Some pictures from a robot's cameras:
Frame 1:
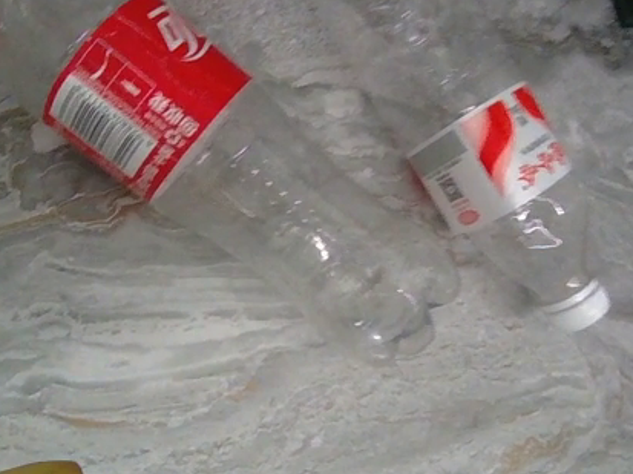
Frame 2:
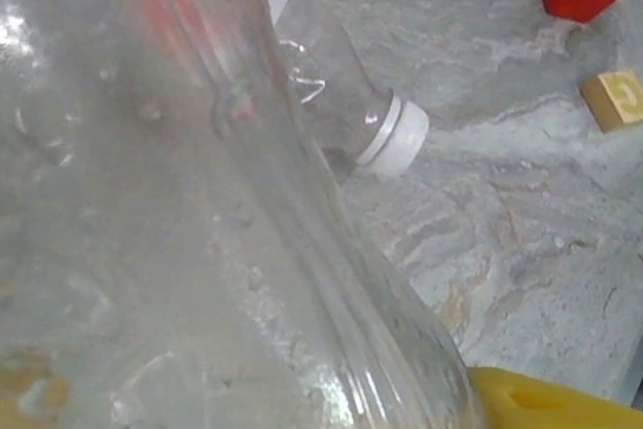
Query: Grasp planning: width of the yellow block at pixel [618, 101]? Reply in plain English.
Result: About 1.3 inches, judging by the image.
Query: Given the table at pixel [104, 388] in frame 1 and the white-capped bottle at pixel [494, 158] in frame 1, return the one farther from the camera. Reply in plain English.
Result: The white-capped bottle lies farther out.
